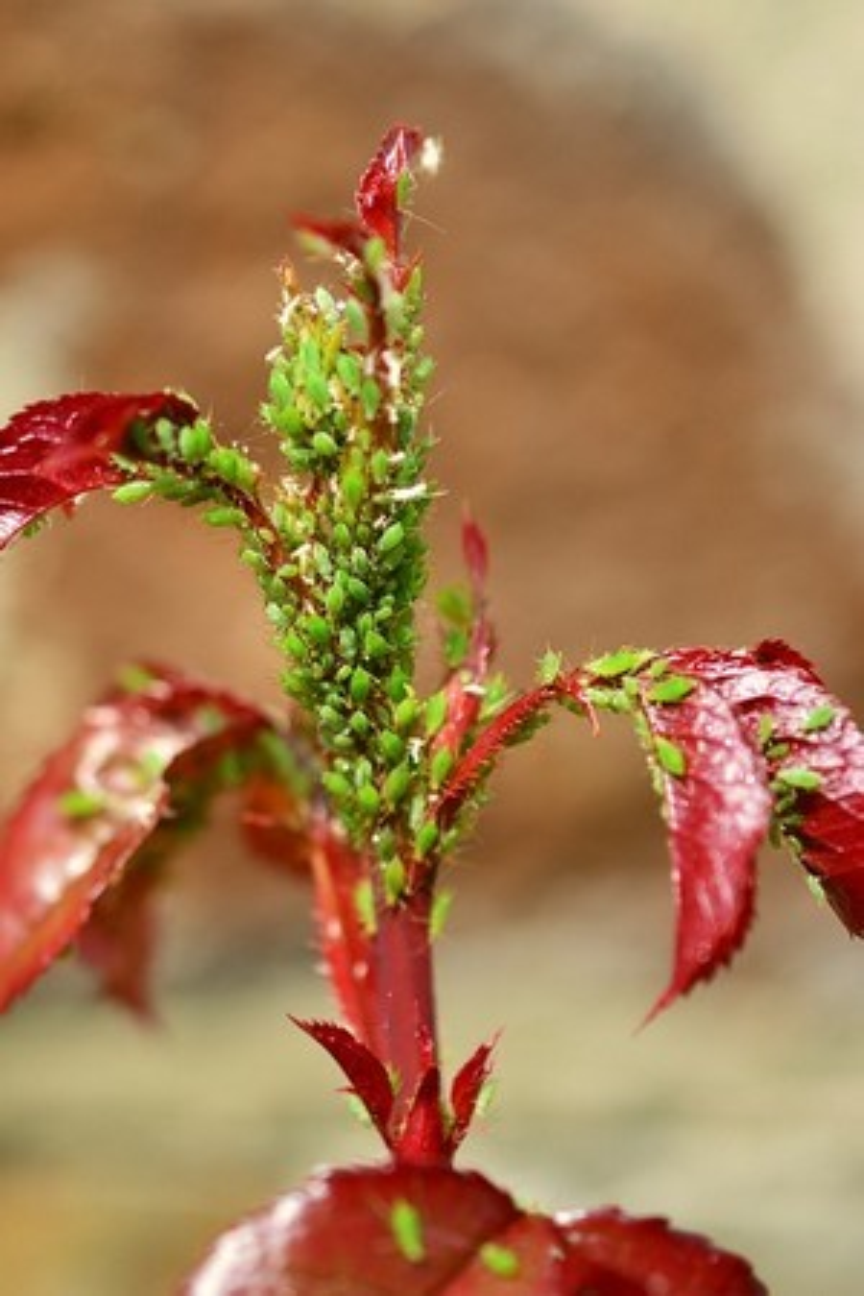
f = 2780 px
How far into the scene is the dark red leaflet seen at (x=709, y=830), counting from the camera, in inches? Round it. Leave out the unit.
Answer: 6
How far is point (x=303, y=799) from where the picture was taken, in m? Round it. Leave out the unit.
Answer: 0.20
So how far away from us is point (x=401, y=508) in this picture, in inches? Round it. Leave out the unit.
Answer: 6
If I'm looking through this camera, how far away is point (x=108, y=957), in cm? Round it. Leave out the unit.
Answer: 21
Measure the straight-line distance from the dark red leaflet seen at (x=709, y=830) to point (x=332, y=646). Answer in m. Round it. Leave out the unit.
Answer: 0.03
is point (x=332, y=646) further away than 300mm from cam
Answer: no
